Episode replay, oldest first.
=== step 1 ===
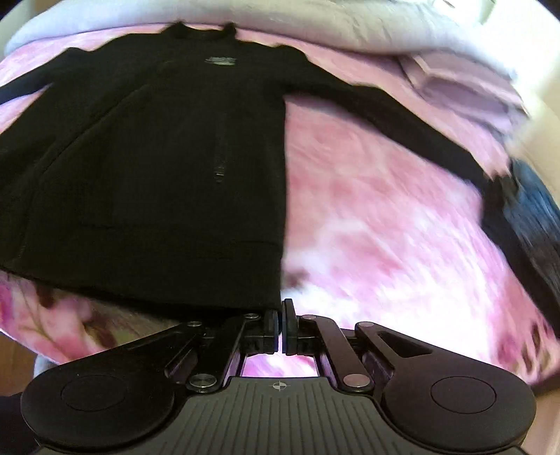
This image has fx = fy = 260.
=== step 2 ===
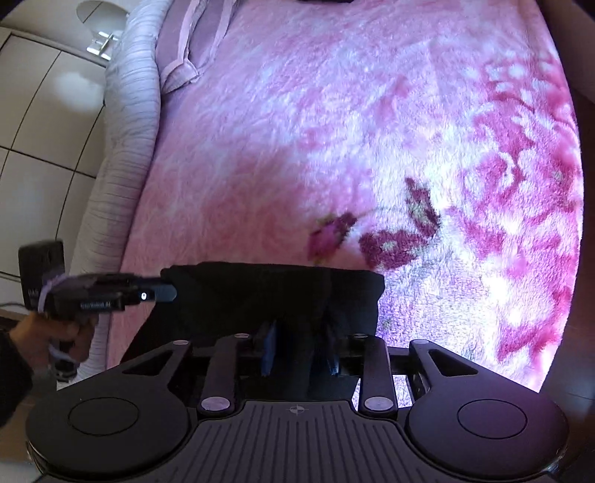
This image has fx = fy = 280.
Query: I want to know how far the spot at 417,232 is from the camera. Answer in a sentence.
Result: The range from the camera to the spot at 417,232 is 20.8 centimetres.
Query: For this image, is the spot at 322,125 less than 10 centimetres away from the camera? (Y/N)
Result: N
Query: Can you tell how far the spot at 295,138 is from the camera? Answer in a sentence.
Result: The distance between the camera and the spot at 295,138 comes out to 32.7 centimetres.
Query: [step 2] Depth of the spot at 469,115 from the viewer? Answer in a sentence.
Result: The spot at 469,115 appears at a camera distance of 19.1 centimetres.
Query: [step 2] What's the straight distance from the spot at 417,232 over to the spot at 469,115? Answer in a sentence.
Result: The estimated distance from the spot at 469,115 to the spot at 417,232 is 12.7 centimetres.
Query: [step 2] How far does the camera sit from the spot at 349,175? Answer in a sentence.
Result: The spot at 349,175 appears at a camera distance of 26.2 centimetres.
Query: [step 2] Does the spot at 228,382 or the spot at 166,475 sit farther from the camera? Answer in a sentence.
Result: Seen from the camera, of the spot at 228,382 and the spot at 166,475 the further one is the spot at 228,382.
